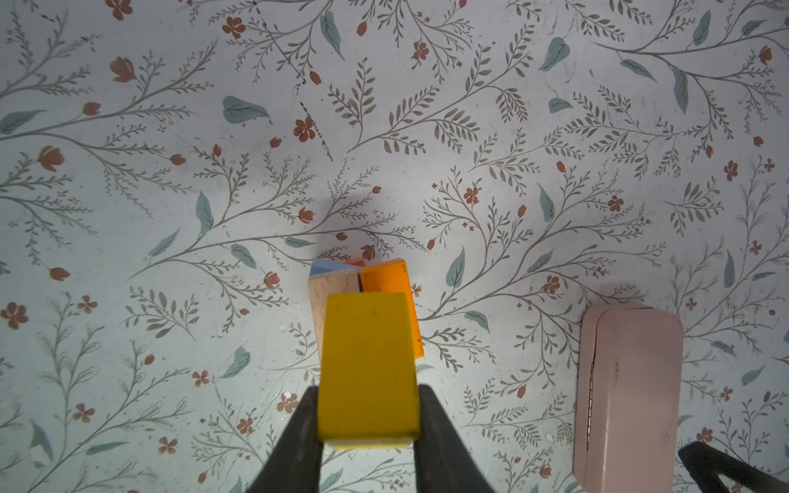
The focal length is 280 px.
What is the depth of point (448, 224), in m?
0.231
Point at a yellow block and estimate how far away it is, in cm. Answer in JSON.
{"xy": [368, 394], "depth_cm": 8.1}
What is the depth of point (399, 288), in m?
0.168
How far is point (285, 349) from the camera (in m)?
0.220
